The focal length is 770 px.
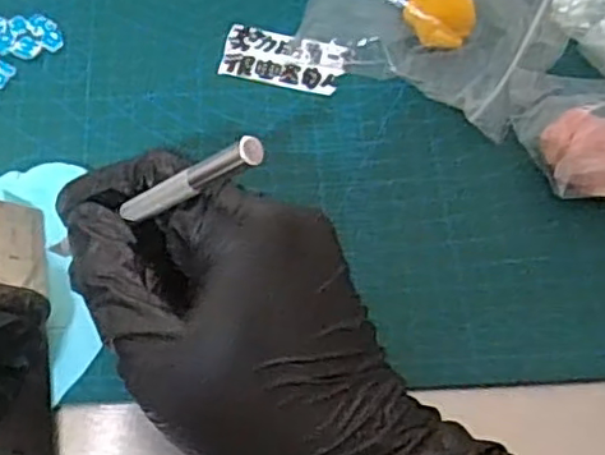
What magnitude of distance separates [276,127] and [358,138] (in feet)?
0.118

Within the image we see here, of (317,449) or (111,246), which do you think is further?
(111,246)

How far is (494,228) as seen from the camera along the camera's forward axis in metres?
0.321

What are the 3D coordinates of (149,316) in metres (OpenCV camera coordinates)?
(-0.044, 0.026, 0.221)

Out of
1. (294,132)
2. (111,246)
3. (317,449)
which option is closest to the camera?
(317,449)

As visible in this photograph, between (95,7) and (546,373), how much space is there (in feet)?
0.841

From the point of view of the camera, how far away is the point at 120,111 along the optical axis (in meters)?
0.339

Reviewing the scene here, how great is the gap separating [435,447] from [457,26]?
206 mm

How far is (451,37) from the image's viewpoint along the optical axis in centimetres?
35.1

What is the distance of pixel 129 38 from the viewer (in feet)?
1.169

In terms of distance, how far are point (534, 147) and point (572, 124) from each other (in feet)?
0.055

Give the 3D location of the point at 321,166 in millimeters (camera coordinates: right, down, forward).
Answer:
(8, -26, 331)

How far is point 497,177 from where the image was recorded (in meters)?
0.333

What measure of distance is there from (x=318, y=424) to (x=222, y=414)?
2.6cm

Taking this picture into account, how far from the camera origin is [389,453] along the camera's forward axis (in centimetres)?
21.2

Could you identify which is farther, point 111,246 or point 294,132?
point 294,132

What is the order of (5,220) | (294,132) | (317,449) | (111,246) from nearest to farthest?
1. (317,449)
2. (111,246)
3. (5,220)
4. (294,132)

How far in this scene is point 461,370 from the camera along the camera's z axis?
0.963 ft

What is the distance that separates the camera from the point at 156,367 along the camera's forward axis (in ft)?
0.715

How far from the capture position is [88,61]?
35.1 centimetres

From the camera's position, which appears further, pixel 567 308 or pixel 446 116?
pixel 446 116

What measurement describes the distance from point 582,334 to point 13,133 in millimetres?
247

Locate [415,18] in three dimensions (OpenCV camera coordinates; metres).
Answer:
(0.050, -0.092, 0.352)
